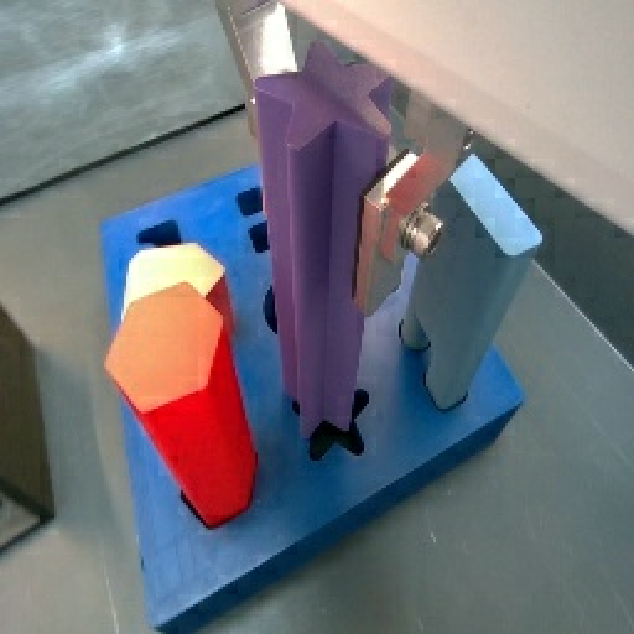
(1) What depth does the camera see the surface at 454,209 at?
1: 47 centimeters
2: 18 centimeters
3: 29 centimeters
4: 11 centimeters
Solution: 2
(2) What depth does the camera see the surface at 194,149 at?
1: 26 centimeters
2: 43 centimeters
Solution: 2
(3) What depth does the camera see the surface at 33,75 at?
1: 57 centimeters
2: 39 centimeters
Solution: 2
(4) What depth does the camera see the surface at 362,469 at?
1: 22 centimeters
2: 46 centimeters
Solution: 1
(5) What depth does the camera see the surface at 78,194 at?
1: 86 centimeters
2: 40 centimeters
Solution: 2
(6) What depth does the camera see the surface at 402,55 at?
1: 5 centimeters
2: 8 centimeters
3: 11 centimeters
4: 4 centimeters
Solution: 2
